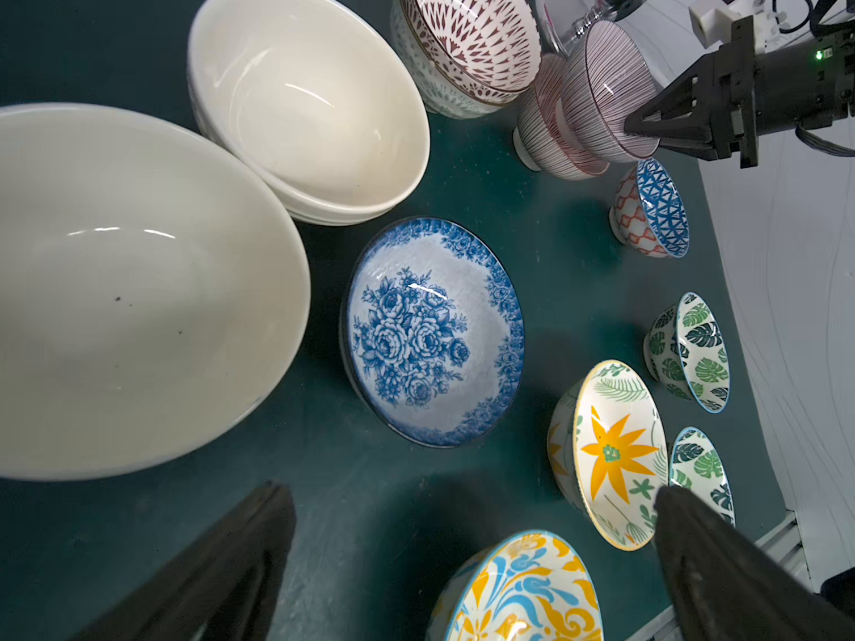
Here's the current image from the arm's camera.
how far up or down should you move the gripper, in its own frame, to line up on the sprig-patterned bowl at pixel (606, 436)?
169 mm down
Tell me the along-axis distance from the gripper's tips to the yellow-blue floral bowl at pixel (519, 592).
71 mm
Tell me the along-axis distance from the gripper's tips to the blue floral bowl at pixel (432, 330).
153 mm
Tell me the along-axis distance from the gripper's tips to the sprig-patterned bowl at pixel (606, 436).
183 mm
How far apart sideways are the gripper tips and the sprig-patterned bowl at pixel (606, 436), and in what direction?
116 mm right
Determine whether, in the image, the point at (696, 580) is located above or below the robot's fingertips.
below
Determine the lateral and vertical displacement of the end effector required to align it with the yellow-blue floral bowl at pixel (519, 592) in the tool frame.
28 mm right, 176 mm down
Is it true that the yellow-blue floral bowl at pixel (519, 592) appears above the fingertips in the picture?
no
